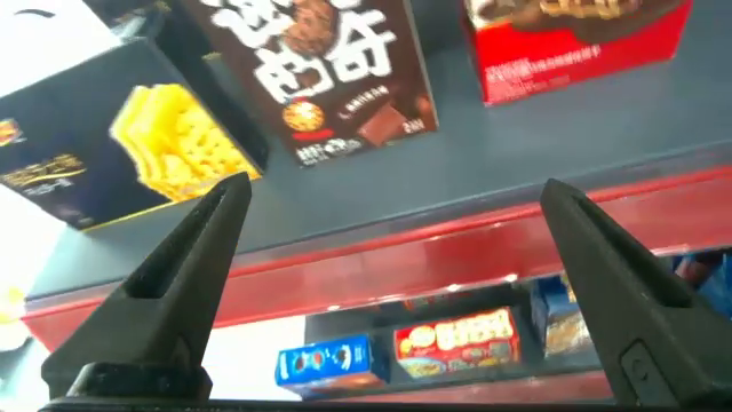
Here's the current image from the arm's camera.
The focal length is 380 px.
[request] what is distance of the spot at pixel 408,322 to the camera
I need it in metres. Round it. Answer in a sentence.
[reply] The spot at pixel 408,322 is at a depth of 0.58 metres.
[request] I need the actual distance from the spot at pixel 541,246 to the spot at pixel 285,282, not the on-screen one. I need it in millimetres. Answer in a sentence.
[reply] The distance of the spot at pixel 541,246 from the spot at pixel 285,282 is about 137 millimetres.
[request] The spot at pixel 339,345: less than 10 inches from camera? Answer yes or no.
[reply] No.
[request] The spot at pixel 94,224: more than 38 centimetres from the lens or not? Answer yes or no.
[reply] No.
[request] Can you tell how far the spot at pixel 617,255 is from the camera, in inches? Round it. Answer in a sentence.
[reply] The distance from the camera to the spot at pixel 617,255 is 4 inches.
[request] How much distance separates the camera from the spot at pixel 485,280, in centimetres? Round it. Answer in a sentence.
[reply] The z-distance from the camera to the spot at pixel 485,280 is 20 centimetres.
